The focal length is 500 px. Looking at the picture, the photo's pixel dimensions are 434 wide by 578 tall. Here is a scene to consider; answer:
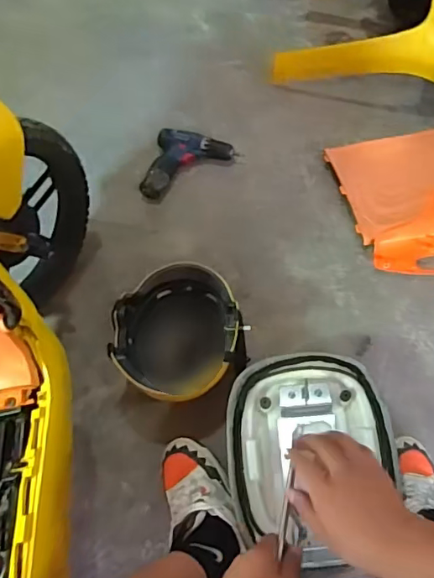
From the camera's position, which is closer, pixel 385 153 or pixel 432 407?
pixel 432 407

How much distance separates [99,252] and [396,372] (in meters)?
0.666

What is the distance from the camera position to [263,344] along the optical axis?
3.215 feet

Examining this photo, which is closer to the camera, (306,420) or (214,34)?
(306,420)

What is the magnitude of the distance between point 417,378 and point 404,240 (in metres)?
0.294

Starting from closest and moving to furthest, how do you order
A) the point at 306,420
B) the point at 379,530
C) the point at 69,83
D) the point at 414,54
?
1. the point at 379,530
2. the point at 306,420
3. the point at 414,54
4. the point at 69,83

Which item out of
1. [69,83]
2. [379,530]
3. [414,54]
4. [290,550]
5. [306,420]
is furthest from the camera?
[69,83]

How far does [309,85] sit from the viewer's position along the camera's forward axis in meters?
1.242

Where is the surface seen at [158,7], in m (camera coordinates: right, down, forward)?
(-0.145, -0.757, 1.507)

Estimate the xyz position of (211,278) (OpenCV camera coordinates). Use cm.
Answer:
(-0.7, -1.6, 94.5)

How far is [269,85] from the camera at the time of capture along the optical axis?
131.1 centimetres

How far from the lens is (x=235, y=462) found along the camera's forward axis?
2.580 ft

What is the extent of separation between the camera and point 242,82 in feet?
4.426

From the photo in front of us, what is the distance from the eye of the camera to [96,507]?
0.879 meters

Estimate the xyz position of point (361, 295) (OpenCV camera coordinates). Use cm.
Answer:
(30.0, 1.5, 100.7)

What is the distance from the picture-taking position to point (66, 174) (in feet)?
3.323

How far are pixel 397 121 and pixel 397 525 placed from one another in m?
1.077

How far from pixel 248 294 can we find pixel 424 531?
672 millimetres

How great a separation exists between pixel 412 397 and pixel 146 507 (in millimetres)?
527

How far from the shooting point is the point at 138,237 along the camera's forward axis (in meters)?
1.132

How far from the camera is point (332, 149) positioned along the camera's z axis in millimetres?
1181

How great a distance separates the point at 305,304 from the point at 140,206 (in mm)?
432
